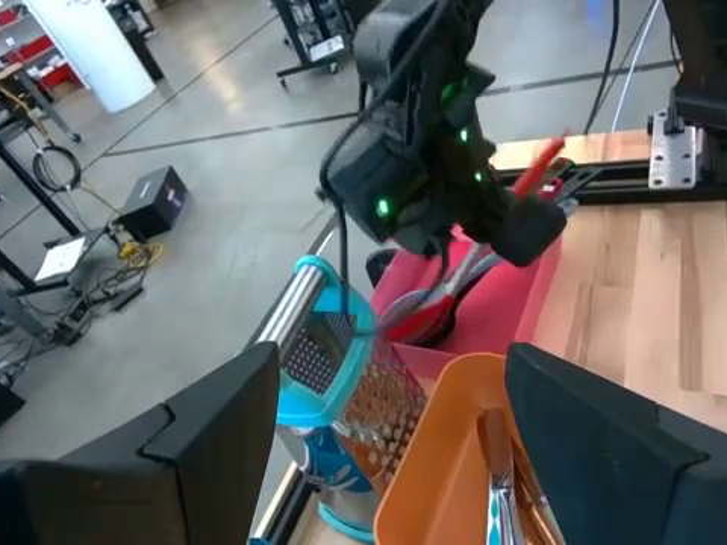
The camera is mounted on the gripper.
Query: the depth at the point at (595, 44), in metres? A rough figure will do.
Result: 2.91 m
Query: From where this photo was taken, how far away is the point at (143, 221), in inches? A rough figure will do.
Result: 122 in
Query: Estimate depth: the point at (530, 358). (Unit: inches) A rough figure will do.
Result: 4 in
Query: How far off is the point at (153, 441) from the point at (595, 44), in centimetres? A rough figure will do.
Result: 345 cm
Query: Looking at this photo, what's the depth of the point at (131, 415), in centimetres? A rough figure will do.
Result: 199 cm
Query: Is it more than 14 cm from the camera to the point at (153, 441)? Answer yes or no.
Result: No
